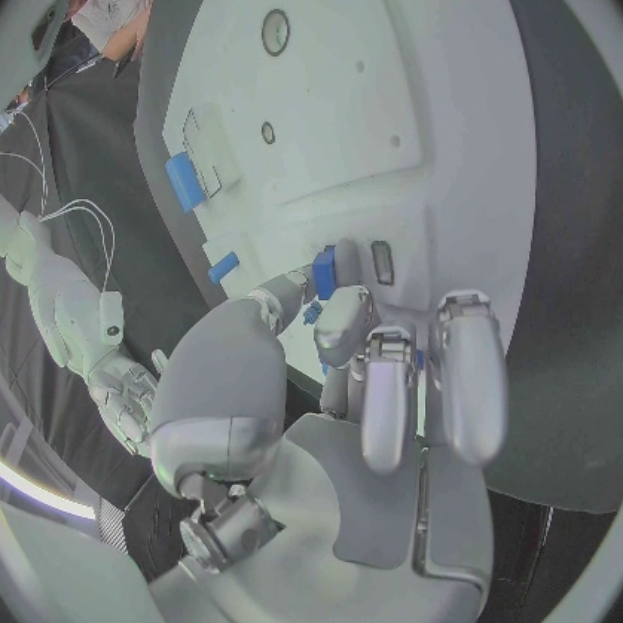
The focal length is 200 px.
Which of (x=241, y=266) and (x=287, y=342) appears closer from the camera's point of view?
(x=241, y=266)

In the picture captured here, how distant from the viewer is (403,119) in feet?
0.207

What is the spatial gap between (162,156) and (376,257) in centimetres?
42.6

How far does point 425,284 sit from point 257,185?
141mm

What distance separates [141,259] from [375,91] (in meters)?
1.152

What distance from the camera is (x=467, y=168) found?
6.2 cm

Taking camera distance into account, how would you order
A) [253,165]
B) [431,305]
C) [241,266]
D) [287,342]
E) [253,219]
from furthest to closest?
[287,342] → [241,266] → [253,219] → [253,165] → [431,305]

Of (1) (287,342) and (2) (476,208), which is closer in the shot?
(2) (476,208)

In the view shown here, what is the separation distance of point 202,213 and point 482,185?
324 mm

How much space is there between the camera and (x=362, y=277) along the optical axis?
128mm

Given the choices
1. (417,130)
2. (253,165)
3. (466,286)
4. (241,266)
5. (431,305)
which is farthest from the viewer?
(241,266)

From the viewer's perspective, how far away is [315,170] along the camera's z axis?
105mm

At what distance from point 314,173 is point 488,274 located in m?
0.105

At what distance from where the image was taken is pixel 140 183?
67.7cm

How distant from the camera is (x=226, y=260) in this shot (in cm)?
22.3

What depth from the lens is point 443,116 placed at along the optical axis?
56 mm

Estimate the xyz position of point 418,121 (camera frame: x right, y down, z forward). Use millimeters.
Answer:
(45, -63, 62)

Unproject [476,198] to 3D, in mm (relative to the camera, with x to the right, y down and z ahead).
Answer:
(72, -39, 65)

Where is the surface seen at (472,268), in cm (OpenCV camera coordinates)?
(8.2, -1.7, 8.2)

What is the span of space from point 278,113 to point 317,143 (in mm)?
31

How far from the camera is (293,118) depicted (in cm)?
9.4

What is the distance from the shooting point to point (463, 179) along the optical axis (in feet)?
0.214
